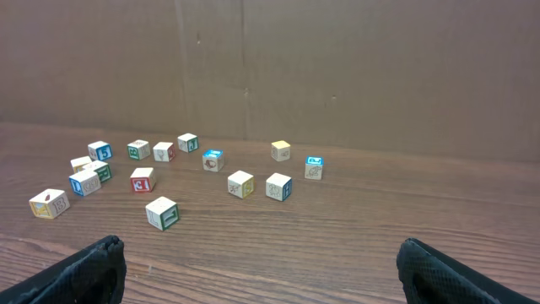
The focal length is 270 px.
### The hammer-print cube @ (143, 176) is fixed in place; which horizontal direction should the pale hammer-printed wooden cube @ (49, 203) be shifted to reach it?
right

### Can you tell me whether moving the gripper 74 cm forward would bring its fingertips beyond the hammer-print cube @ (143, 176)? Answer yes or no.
Yes.

